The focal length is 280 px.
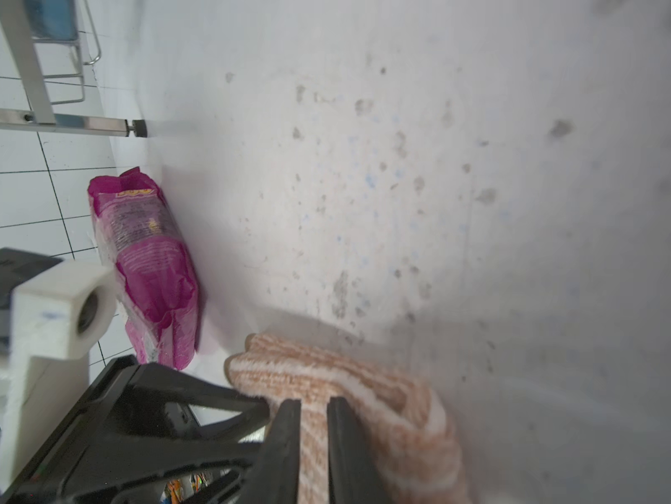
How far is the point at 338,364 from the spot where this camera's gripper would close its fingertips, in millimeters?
21

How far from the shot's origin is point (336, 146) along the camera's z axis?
0.10m

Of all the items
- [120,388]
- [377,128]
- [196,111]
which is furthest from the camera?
[196,111]

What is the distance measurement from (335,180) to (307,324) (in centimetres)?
6.5

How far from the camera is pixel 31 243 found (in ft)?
1.62

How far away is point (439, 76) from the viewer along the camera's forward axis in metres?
0.07

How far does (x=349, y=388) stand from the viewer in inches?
3.74

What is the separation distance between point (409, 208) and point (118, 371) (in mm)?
200

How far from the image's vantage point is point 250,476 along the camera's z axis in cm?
6.2

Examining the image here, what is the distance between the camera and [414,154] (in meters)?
0.08

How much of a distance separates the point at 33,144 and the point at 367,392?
707 millimetres

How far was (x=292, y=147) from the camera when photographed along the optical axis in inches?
4.38

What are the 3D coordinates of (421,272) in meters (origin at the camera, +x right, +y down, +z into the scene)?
(0.025, 0.006, 0.084)

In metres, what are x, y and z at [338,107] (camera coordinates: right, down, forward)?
(0.001, -0.043, 0.091)

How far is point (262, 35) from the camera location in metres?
0.11

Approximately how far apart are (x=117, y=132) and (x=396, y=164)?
0.31 meters

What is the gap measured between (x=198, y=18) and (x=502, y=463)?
0.22m

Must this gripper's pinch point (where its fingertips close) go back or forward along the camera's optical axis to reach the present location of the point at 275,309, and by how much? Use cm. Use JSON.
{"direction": "forward", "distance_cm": 5.6}

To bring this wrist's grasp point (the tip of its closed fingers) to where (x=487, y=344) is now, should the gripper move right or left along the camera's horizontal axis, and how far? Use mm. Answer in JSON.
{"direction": "right", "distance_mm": 45}

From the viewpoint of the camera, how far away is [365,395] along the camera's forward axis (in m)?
0.09

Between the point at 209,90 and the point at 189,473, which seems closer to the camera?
the point at 189,473

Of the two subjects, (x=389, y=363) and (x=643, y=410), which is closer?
(x=643, y=410)

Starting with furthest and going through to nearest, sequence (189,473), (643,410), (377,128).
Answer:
(189,473), (377,128), (643,410)

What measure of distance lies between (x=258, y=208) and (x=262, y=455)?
0.332 feet

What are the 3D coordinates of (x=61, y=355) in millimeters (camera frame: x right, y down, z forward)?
(-108, 38, 103)

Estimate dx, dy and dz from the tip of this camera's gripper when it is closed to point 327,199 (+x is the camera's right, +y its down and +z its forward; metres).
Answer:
(0.003, -0.069, 0.009)
